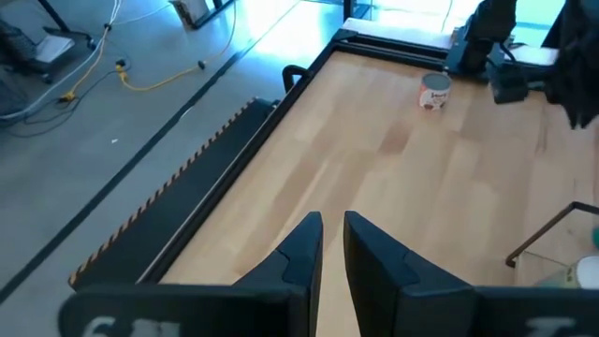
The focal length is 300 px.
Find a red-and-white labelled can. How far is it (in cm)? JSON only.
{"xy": [435, 85], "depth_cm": 66.2}
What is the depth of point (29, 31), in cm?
287.9
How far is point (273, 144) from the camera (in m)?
0.69
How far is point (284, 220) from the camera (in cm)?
57.6
